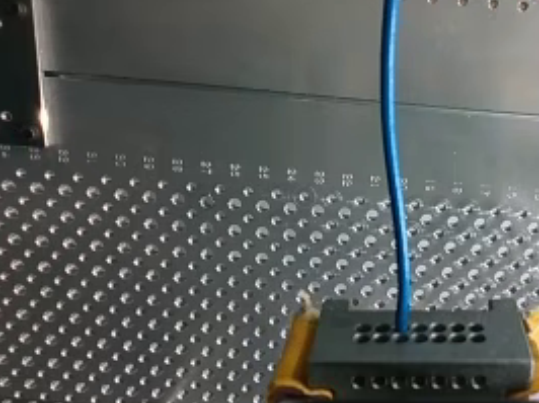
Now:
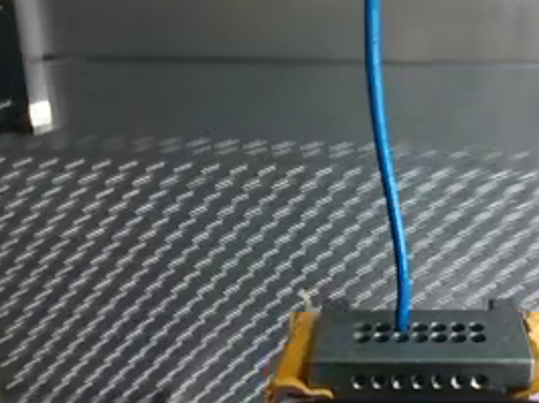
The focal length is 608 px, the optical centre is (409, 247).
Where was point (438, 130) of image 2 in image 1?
[440, 167]
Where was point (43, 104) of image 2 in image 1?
[55, 118]
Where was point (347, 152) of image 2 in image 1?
[350, 183]
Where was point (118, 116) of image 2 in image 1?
[131, 134]
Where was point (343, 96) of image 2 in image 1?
[354, 130]
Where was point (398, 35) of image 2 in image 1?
[409, 79]
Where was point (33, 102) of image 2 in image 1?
[45, 115]
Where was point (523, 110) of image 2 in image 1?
[518, 154]
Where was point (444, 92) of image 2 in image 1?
[448, 133]
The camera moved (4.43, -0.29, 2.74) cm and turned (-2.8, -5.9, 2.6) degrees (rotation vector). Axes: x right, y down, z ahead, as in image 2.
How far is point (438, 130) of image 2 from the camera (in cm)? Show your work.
In image 1: (440, 167)
Lens distortion: small
Corrected for the turn = (440, 167) rotated by (2.8, 5.9, -2.6) degrees = (499, 133)
Shift in x = 499 − 438 = 61 px
Pixels from centre = 499 − 409 = 90 px
Depth = (focal length × move right − pixels from centre × move ahead) ÷ shift = (608 × 4.43 − 90 × 2.74) ÷ 61 = (2693.44 − 246.6) ÷ 61 = 2446.84 ÷ 61 = 40.1 cm
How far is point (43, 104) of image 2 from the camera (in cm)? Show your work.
In image 1: (55, 118)
Lens distortion: small
Corrected for the turn = (55, 118) rotated by (2.8, 5.9, -2.6) degrees = (125, 108)
Shift in x = 125 − 43 = 82 px
Pixels from centre = 125 − 409 = -284 px
Depth = (focal length × move right − pixels from centre × move ahead) ÷ shift = (608 × 4.43 − (-284) × 2.74) ÷ 82 = (2693.44 − (-778.16)) ÷ 82 = 3471.6 ÷ 82 = 42.3 cm
